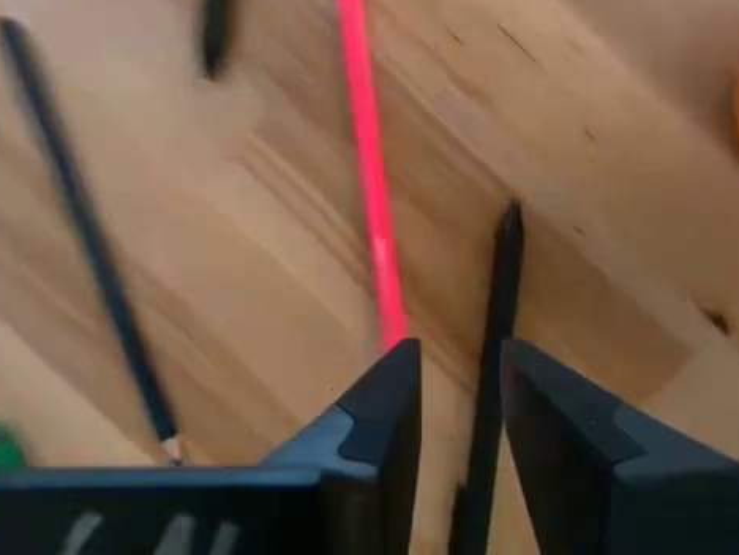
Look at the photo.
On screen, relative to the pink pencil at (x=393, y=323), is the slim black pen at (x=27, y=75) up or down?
up
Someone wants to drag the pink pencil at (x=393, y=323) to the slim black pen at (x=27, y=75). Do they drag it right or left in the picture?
left
